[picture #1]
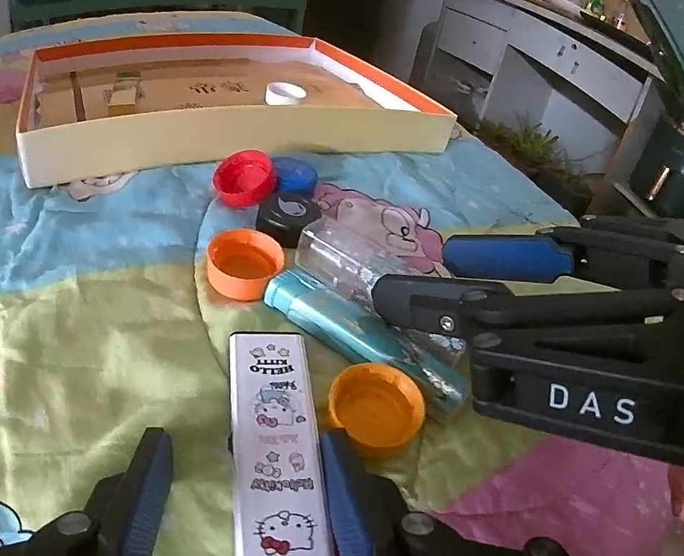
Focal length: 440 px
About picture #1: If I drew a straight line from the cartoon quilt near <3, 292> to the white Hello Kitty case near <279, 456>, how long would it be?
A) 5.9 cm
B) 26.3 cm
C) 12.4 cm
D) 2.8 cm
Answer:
C
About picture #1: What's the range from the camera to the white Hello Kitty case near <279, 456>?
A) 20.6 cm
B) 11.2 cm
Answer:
B
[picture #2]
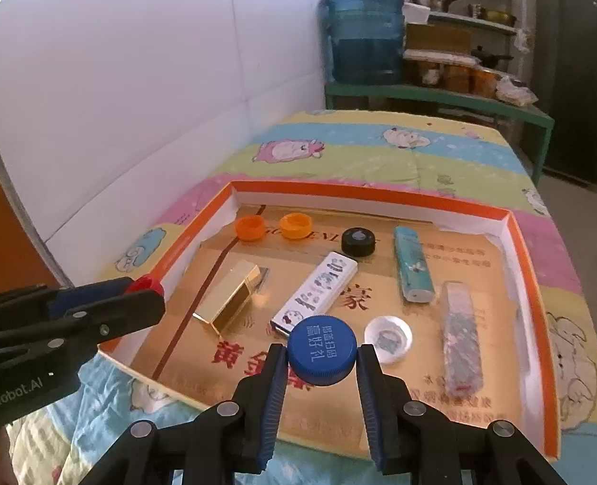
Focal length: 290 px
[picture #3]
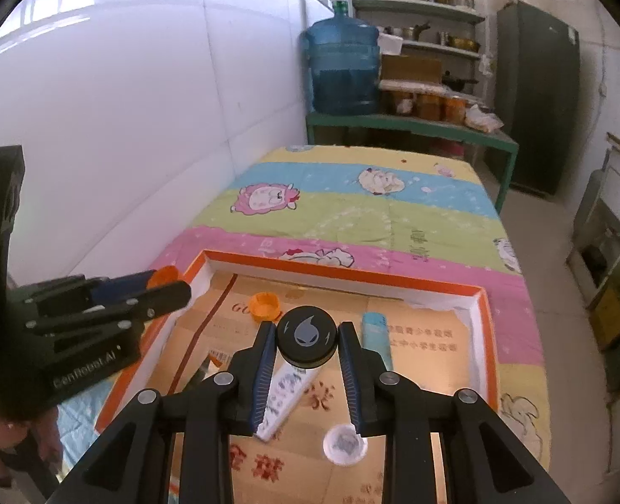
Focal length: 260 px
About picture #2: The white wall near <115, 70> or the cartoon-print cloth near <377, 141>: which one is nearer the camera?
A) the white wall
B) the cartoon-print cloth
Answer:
A
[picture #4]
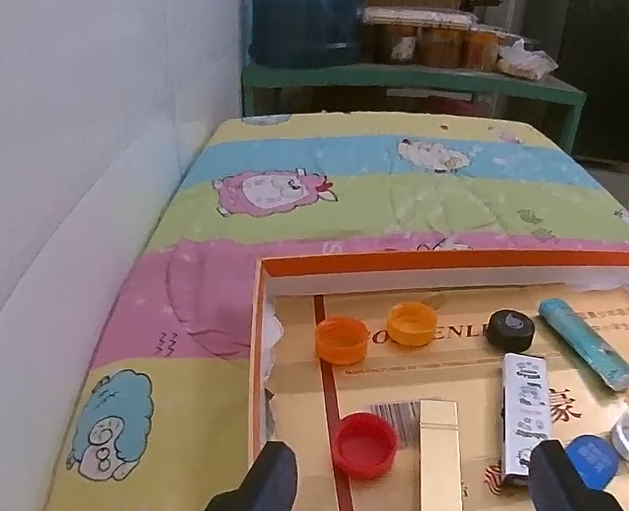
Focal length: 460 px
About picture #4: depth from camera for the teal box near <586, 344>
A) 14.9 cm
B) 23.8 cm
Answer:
B
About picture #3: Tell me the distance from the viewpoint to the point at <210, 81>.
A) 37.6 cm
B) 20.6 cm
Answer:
A
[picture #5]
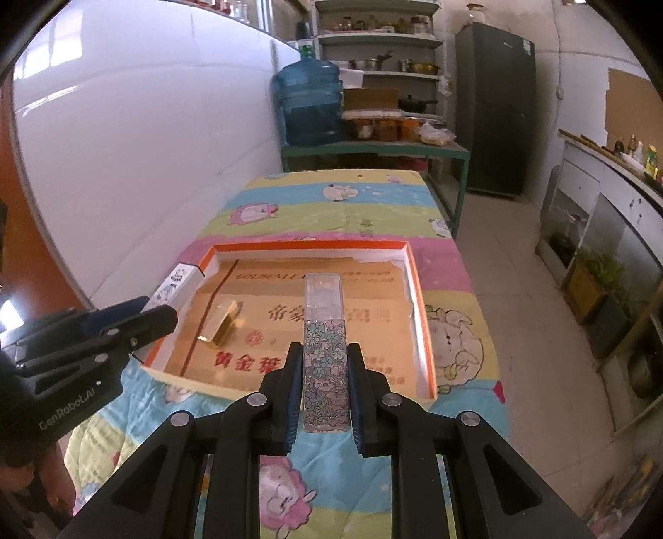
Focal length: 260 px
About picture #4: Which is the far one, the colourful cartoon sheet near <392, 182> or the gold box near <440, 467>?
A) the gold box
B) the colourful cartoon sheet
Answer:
B
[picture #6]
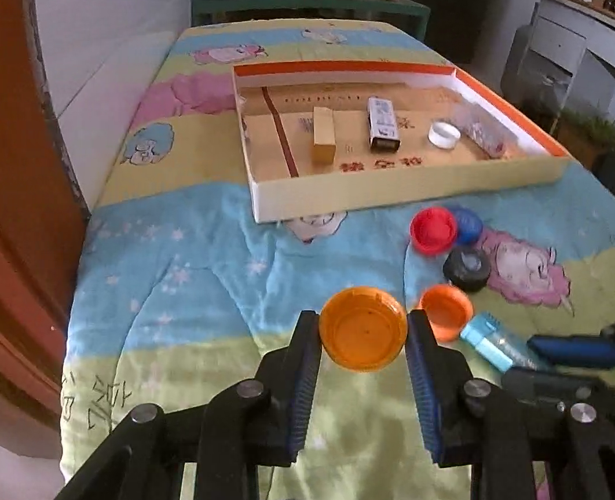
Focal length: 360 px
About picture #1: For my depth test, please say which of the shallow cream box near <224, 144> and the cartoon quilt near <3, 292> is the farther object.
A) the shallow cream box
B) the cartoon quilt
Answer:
A
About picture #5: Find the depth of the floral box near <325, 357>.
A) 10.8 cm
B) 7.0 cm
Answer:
A
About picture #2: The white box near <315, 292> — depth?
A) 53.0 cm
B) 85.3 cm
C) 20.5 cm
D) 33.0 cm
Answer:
C
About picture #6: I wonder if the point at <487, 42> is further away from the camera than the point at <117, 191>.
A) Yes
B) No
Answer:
A
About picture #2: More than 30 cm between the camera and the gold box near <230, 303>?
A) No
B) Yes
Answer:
A
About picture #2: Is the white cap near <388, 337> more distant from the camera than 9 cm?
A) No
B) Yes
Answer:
B
